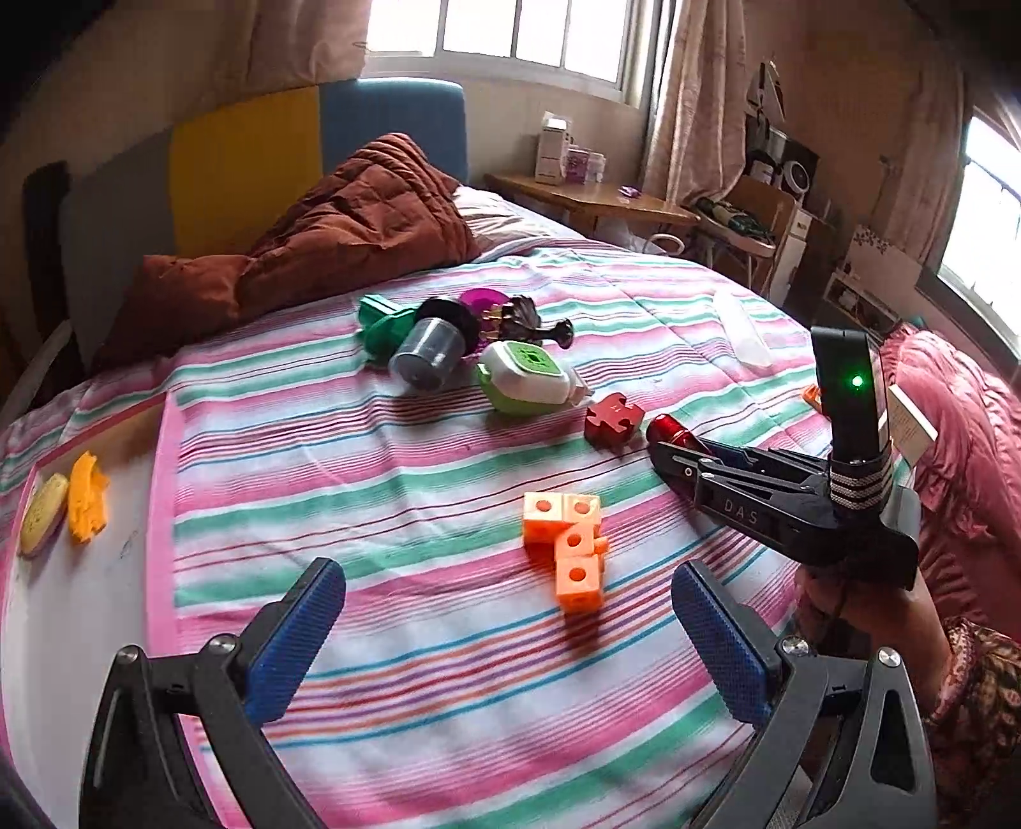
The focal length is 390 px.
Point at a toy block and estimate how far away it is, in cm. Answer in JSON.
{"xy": [611, 421], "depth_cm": 25.8}
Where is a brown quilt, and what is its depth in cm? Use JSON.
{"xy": [377, 220], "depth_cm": 42.0}
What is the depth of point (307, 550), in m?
0.18
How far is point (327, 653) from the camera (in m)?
0.14
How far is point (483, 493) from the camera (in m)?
0.22
